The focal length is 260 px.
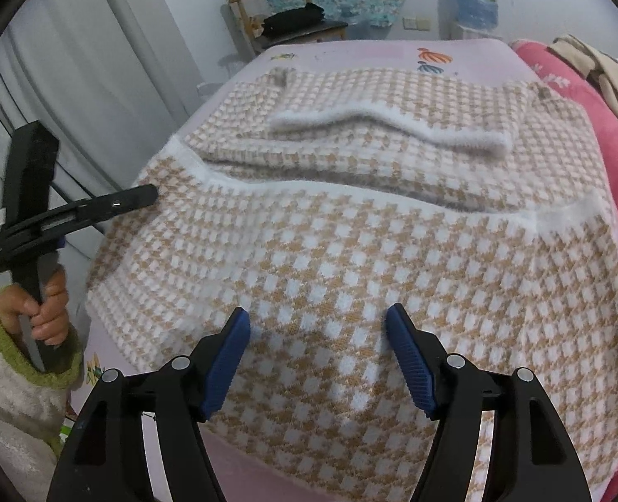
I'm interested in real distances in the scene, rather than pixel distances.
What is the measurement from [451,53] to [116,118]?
1400mm

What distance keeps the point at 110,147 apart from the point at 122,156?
115 millimetres

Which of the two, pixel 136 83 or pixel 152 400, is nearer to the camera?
pixel 152 400

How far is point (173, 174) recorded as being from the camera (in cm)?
20.7

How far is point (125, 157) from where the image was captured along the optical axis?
1.051 metres

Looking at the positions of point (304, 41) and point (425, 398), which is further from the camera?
point (304, 41)

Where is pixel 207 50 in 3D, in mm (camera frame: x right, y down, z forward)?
(-632, -1207, 1109)

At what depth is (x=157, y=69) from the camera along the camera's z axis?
103.4cm

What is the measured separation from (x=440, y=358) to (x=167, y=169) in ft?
0.812

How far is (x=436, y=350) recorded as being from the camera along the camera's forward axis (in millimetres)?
79

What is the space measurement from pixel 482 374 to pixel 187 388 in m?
0.095

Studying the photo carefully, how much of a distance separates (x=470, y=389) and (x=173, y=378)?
91mm

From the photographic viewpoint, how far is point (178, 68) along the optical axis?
1.136m

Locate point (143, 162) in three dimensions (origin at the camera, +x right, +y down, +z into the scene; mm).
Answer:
(-972, -507, 1207)

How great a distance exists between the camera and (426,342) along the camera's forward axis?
85 mm

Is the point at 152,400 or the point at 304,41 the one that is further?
the point at 304,41

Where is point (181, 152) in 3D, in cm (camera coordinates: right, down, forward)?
(-12.2, -9.3, 21.0)

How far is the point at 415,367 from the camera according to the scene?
78mm

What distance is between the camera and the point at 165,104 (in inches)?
49.05

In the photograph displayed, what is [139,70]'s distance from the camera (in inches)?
36.89

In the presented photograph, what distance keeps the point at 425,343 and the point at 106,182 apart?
1358 millimetres
